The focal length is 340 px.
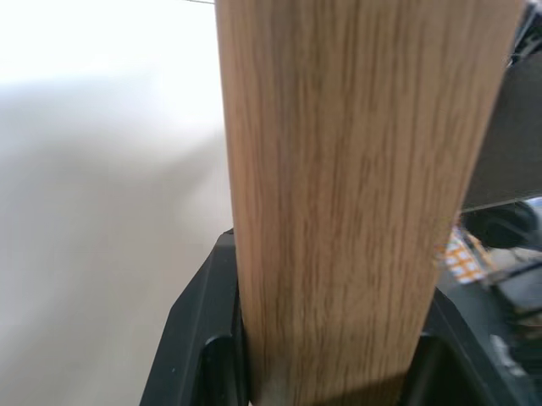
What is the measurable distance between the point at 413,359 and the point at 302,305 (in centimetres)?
2.5

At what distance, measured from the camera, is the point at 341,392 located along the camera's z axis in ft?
0.20

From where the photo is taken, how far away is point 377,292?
5.6cm

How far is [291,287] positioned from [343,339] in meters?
0.01

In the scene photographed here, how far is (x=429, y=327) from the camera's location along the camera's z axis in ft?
0.20

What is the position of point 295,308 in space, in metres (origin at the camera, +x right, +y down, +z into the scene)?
(0.004, 0.017, 0.055)

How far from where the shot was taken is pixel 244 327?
6.2 centimetres

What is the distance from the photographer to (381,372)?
61mm

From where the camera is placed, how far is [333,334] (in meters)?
0.06

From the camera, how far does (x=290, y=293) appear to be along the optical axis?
55 millimetres

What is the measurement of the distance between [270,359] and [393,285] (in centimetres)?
2.6

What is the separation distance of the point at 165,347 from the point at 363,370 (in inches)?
1.40

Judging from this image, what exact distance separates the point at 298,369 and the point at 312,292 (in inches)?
0.64

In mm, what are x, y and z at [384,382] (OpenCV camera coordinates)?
(21, 33, 62)

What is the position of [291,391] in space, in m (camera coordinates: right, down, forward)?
(0.004, 0.035, 0.062)

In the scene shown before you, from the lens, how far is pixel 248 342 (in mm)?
62

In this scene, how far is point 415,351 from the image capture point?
0.200ft
